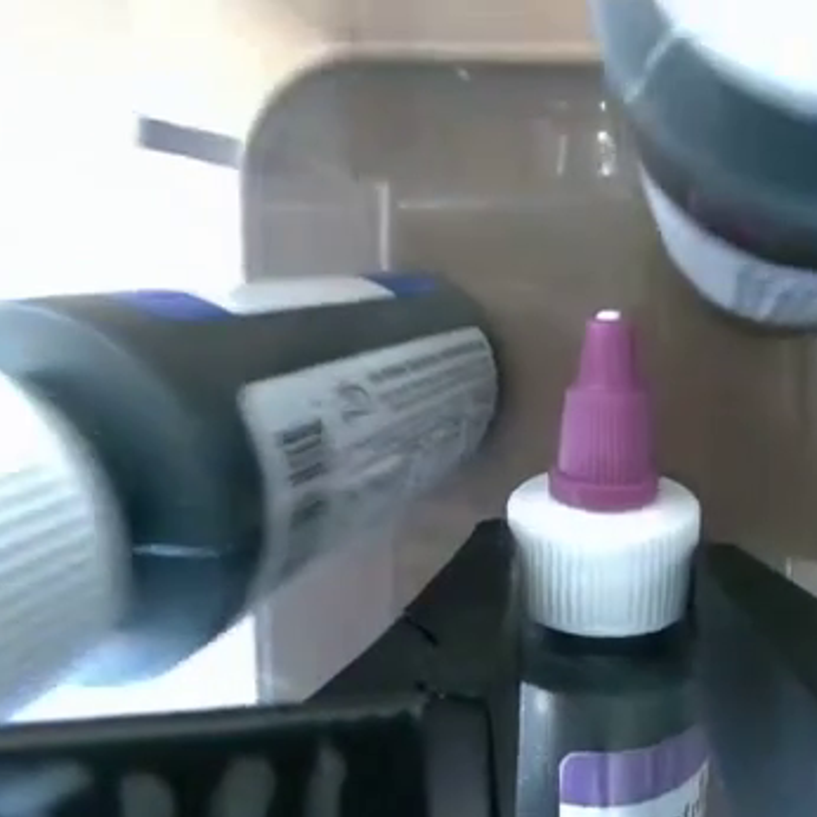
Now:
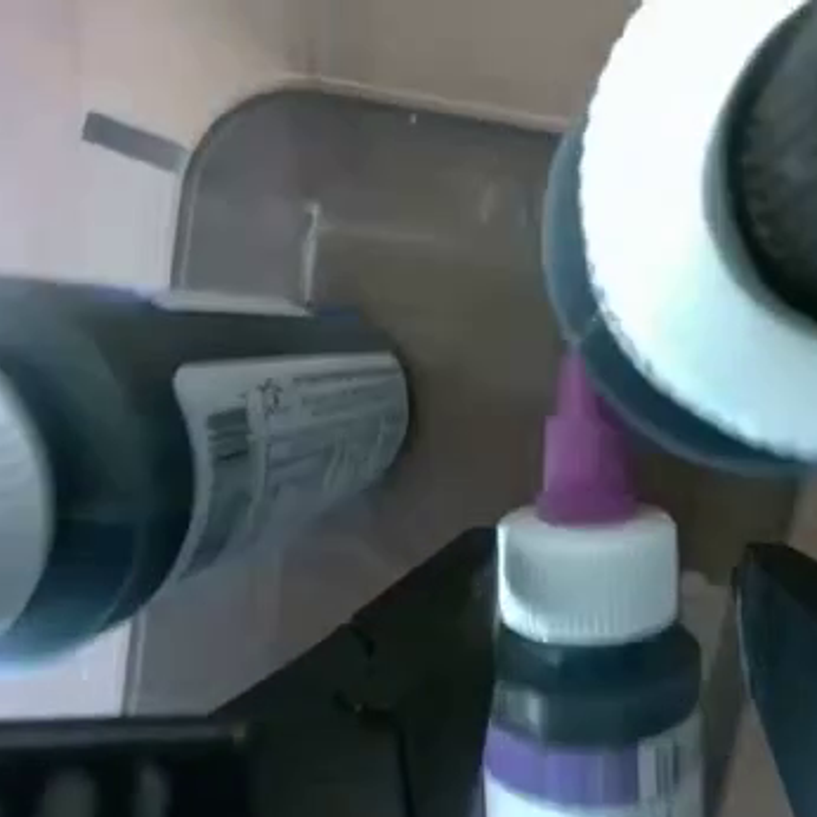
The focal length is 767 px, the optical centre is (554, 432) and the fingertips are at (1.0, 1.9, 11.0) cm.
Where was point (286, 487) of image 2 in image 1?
[368, 492]
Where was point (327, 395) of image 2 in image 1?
[406, 385]
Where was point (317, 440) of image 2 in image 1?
[399, 435]
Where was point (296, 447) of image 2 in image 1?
[377, 446]
